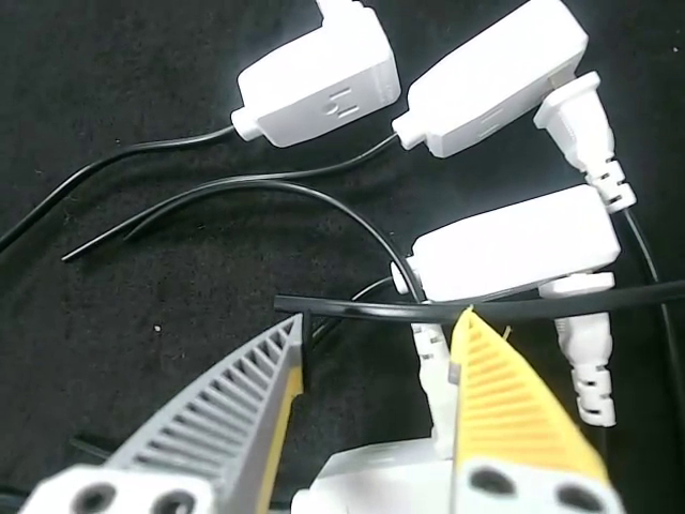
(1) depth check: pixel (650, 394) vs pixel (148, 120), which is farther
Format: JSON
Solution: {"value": "pixel (148, 120)"}
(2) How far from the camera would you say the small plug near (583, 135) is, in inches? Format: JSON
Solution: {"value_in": 5.3}
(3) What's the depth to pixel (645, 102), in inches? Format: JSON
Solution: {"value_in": 6.0}
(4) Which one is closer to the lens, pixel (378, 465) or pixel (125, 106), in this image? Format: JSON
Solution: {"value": "pixel (378, 465)"}
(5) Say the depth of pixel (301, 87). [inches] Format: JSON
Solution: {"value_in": 5.7}
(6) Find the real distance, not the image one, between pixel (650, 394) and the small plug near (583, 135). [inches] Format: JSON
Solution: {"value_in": 2.9}
